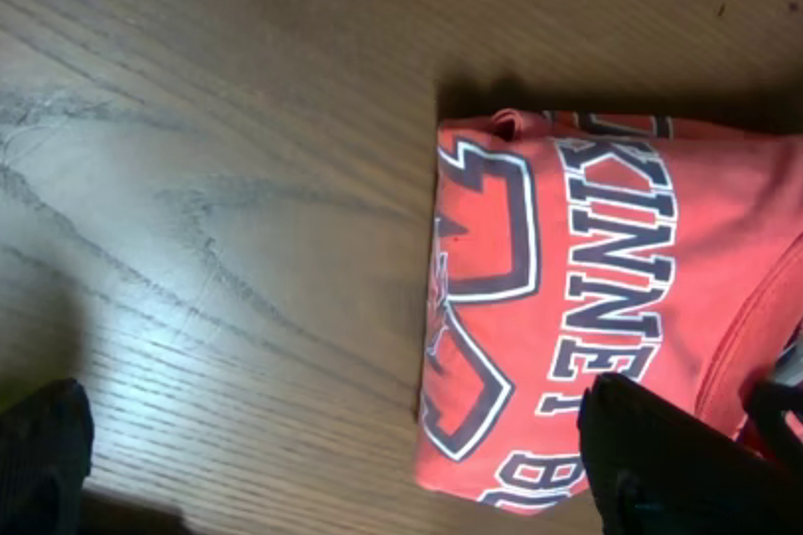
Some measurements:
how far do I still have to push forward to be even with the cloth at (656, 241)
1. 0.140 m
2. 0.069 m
1

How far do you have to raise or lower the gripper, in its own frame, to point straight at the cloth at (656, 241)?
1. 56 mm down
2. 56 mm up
1

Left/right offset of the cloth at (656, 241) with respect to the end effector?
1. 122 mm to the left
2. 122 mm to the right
2

